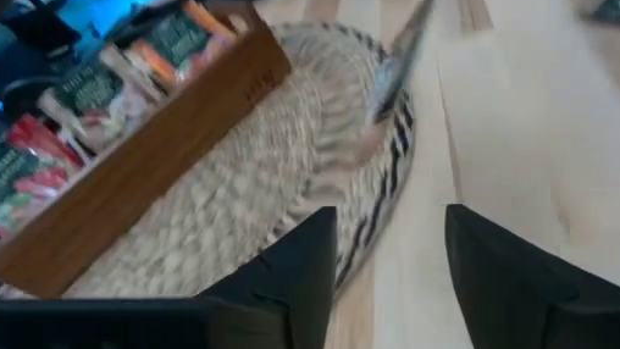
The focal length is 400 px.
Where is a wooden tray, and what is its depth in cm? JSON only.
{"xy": [39, 260], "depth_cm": 24.3}
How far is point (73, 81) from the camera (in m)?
0.289
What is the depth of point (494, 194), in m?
0.196
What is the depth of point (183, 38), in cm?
32.3
